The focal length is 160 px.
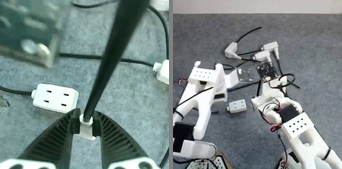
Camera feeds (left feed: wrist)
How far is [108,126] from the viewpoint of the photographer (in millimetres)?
107

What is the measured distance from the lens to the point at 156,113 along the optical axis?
0.181 metres

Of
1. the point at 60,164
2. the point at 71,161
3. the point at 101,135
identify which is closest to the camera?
the point at 60,164

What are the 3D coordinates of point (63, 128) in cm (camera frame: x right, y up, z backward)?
(-1.3, -2.9, -10.5)

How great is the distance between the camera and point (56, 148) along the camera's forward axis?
0.289 ft

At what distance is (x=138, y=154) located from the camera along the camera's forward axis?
8.0 centimetres

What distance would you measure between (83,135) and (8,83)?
5.39 inches

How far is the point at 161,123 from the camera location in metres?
0.178

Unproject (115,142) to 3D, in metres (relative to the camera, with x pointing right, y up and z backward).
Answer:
(0.018, -0.034, -0.091)

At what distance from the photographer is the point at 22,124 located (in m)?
0.205

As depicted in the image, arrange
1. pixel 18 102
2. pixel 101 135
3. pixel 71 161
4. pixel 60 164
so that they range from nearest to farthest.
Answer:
1. pixel 60 164
2. pixel 101 135
3. pixel 71 161
4. pixel 18 102

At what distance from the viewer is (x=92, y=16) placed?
219mm

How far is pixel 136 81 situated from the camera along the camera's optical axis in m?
0.191

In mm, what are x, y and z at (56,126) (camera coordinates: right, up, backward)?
(-18, -28, -106)

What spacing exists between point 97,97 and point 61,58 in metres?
0.138

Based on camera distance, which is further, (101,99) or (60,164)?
(101,99)

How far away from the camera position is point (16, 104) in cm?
21.2

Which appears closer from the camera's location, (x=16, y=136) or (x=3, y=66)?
(x=16, y=136)

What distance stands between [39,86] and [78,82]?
4.7 cm

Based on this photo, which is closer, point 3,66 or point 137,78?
point 137,78

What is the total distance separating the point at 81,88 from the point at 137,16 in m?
0.163

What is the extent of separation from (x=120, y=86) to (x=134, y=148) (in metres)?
0.116

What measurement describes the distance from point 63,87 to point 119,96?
0.068 meters
